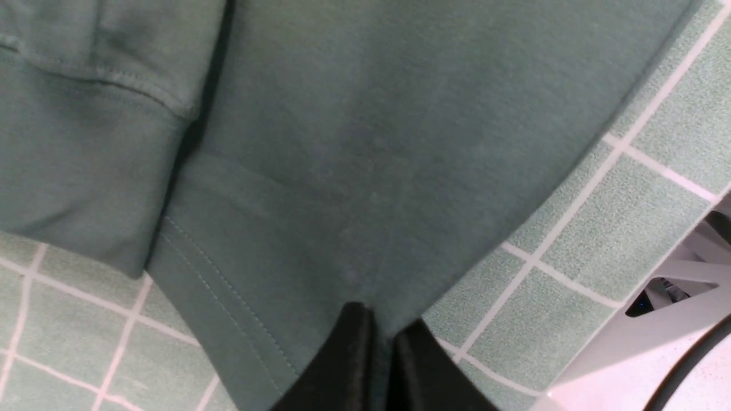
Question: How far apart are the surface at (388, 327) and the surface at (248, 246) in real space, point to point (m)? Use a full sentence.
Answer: Taking depth into account, the surface at (388, 327) and the surface at (248, 246) are 0.09 meters apart.

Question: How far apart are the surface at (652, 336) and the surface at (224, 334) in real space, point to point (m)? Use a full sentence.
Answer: Taking depth into account, the surface at (652, 336) and the surface at (224, 334) are 0.19 meters apart.

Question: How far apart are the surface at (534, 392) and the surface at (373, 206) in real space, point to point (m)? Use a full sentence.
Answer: Taking depth into account, the surface at (534, 392) and the surface at (373, 206) are 0.10 meters apart.

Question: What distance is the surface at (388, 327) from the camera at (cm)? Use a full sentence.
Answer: In camera coordinates, the surface at (388, 327) has a depth of 10 centimeters.

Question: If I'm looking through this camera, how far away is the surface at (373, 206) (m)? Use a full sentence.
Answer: From the viewpoint of this photo, the surface at (373, 206) is 0.16 meters away.

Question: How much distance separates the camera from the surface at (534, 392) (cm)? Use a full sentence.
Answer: The surface at (534, 392) sits 20 centimeters from the camera.

